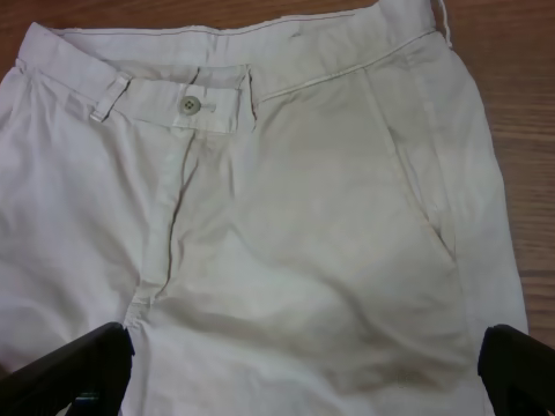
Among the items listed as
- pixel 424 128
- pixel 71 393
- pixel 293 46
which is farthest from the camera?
pixel 293 46

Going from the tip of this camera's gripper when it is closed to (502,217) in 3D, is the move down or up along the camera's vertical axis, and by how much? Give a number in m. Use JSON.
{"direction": "up", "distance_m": 0.027}

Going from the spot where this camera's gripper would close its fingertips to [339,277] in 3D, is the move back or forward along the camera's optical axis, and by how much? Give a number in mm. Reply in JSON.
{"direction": "forward", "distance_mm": 188}

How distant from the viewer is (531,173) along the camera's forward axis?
0.26m

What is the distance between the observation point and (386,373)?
0.870ft

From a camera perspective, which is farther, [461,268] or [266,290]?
[266,290]

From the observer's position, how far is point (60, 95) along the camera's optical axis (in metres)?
0.39

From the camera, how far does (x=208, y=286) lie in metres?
0.32

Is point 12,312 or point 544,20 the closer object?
point 544,20

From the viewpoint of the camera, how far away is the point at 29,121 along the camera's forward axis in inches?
15.86

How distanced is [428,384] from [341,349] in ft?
0.21

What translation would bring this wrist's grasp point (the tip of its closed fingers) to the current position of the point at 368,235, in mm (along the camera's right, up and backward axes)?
(62, 14, -186)

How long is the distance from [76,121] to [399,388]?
37.4cm

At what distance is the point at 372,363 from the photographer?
0.27 m

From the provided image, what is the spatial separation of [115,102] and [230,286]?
21.2cm

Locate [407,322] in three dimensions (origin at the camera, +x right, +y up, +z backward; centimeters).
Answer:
(9.4, -8.3, -26.4)

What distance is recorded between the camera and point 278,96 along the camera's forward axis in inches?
12.92

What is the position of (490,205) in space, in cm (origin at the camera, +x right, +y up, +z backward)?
(15.5, 0.2, -26.0)

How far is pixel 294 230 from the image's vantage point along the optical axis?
30.0 cm

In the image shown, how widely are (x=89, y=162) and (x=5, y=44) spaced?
20.7cm

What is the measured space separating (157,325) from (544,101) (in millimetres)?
350

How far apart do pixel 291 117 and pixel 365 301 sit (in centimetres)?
16.3

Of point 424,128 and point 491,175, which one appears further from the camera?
point 424,128

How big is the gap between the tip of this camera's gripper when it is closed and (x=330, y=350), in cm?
20.1

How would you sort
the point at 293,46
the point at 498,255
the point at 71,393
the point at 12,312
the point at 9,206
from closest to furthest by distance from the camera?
the point at 71,393
the point at 498,255
the point at 293,46
the point at 12,312
the point at 9,206

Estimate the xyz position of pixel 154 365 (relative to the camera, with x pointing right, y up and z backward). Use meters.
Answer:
(-0.100, -0.129, -0.314)

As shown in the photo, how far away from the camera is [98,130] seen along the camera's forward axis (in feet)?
1.22
